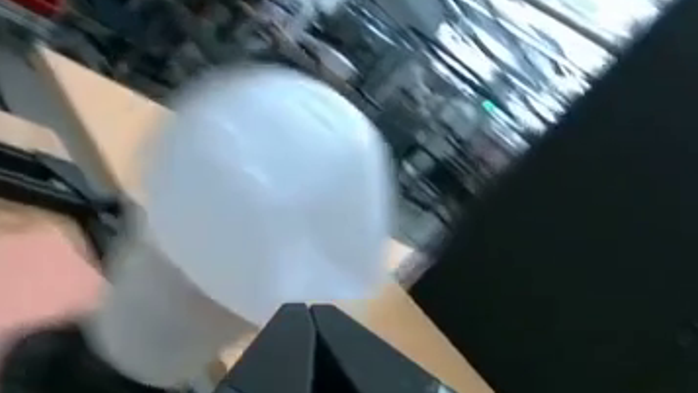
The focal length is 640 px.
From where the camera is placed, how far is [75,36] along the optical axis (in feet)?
11.222

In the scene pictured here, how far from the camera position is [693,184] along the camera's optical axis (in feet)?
3.701

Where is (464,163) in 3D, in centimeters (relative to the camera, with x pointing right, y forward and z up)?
(90.2, 535.1, 26.5)

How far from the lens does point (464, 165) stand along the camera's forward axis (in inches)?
210.64

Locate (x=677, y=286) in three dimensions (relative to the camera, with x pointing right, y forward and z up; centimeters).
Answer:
(51.5, 109.8, -14.5)

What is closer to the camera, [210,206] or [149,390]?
[210,206]

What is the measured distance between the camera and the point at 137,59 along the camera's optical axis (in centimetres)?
366.3

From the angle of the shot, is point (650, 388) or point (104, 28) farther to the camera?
point (104, 28)

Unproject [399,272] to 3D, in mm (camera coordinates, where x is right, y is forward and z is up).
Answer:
(107, 1445, -171)

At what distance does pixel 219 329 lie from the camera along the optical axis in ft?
0.453

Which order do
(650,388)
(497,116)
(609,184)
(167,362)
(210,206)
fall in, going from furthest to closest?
(497,116)
(609,184)
(650,388)
(167,362)
(210,206)

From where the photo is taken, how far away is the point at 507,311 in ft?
4.027

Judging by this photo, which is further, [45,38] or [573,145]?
[45,38]

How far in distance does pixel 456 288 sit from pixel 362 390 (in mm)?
1250

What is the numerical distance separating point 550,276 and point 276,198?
1.153m

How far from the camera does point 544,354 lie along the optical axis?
1.171m

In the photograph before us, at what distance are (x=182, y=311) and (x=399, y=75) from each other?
530.5cm

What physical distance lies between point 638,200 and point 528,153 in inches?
8.49

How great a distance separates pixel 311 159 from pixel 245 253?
0.024 meters

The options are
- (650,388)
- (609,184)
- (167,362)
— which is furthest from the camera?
(609,184)

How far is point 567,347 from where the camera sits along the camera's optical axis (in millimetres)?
1158

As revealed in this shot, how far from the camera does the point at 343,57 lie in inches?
143.77

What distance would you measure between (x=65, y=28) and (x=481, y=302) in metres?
3.012
